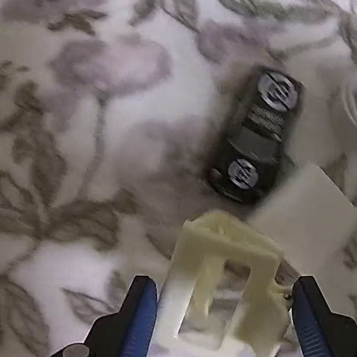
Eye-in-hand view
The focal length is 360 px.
<question>Could you tell me whether the black toy car @ (258,138) would fit into a gap 5.5 cm wide? Reply YES or NO.</question>
<answer>YES</answer>
<question>I need the length of the black toy car @ (258,138). I need it in centimetres. Tell me briefly.</question>
<answer>close to 6.8 cm</answer>
